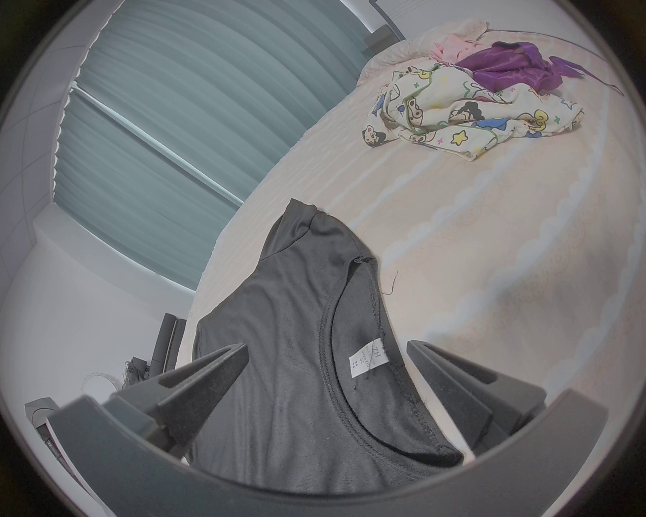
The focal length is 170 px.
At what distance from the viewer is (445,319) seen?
0.103 m

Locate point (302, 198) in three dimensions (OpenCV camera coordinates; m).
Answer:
(-0.046, -0.138, 0.384)

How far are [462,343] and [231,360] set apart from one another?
0.138 m

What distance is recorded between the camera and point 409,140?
0.695 ft

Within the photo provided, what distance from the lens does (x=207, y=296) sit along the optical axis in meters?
0.636

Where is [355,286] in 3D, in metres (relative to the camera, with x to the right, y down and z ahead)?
(0.031, 0.027, 0.167)

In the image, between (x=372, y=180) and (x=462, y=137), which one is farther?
(x=372, y=180)

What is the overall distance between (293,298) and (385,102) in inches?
12.78

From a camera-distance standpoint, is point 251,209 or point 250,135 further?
point 250,135

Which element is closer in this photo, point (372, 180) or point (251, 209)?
point (372, 180)

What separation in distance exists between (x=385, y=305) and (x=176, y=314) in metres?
2.594

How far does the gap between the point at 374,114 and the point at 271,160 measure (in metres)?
1.303

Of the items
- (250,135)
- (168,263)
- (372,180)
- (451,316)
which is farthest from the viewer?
(168,263)

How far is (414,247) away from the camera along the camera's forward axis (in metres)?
0.147

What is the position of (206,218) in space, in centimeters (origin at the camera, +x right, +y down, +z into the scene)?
(-115.0, -39.2, 150.5)

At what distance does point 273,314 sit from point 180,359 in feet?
2.428

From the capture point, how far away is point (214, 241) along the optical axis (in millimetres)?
1705

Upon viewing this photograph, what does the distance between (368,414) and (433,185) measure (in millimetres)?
218

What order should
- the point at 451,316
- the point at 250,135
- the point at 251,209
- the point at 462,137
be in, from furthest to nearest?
the point at 250,135
the point at 251,209
the point at 462,137
the point at 451,316

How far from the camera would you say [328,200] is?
11.58 inches

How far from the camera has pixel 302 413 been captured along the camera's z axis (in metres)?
0.132

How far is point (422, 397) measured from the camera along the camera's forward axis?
8.8 centimetres

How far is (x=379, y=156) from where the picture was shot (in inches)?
9.91
